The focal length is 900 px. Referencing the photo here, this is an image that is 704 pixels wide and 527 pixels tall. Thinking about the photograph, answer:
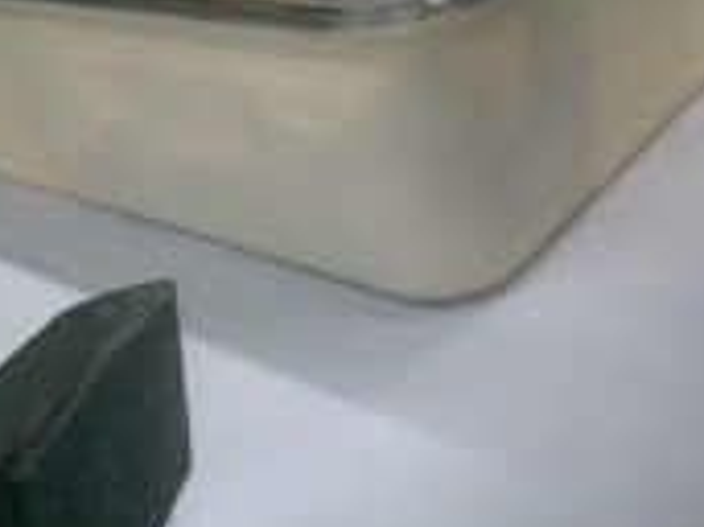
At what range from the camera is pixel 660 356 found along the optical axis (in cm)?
19.1

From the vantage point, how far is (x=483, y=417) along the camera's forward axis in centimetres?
18.8

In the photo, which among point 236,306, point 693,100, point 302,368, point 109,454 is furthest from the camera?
point 693,100

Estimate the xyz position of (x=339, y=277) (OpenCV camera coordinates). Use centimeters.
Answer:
(-0.3, 0.4, 24.0)

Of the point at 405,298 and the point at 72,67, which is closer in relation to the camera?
the point at 405,298

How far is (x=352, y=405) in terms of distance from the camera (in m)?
0.20

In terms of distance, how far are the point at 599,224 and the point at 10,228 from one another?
195 mm

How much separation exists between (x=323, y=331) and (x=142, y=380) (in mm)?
135

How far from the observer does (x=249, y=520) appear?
17.8 cm

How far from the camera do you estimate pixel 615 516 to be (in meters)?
0.16

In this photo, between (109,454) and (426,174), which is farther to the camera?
(426,174)

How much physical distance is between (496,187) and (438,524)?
0.08 metres

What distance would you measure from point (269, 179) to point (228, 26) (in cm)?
4.1

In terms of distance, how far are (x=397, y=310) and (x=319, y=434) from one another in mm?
45

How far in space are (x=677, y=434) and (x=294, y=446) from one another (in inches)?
3.12

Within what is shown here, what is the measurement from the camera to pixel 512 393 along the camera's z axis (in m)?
0.19

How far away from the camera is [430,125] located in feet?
0.63

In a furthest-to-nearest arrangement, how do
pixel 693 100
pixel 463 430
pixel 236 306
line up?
1. pixel 693 100
2. pixel 236 306
3. pixel 463 430

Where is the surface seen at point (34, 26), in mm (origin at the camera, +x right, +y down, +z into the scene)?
(-87, -66, 261)

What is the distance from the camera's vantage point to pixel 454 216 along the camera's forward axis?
20.7 cm

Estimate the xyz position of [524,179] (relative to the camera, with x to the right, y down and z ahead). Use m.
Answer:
(0.042, -0.020, 0.212)

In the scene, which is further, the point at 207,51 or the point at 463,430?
the point at 207,51

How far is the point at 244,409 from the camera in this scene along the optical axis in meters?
0.21
